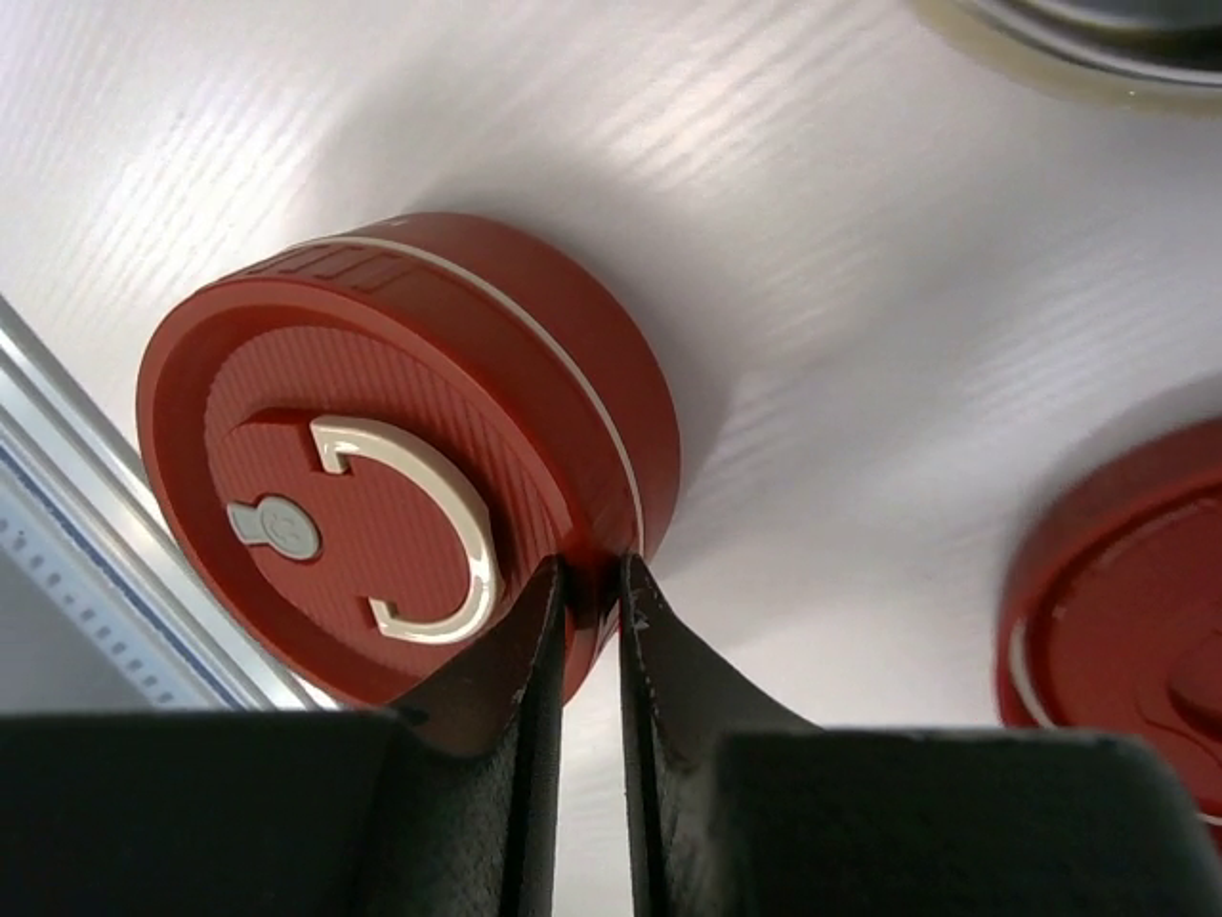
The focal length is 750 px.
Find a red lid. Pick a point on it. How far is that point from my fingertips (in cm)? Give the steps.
Where the fingertips would meet: pixel (592, 566), depth: about 14.9 cm
Red lid: pixel (409, 409), depth: about 14.2 cm
Ahead = object depth - fingertip depth = 14.2 - 14.9 = -0.7 cm
Right of the fingertips: about -3.4 cm
Down from the fingertips: about -3.1 cm
Total distance = sqrt(ahead^2 + right^2 + down^2) = sqrt((-0.7)^2 + (-3.4)^2 + (-3.1)^2) = 4.7 cm
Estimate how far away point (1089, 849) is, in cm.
3.1
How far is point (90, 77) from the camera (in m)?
0.20
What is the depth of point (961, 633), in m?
0.18
